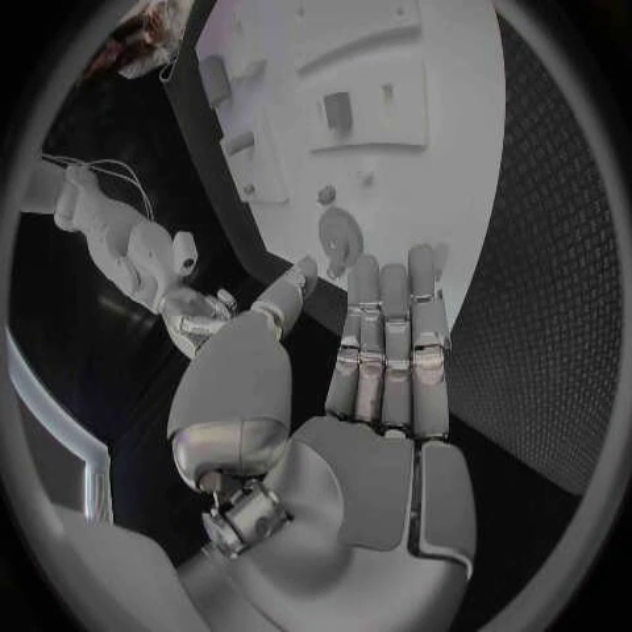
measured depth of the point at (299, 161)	17.5 centimeters
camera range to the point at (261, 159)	19.7 centimeters
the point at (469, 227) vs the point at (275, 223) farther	the point at (275, 223)
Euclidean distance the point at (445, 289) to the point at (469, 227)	5.7 centimeters
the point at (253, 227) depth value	37.5 centimeters
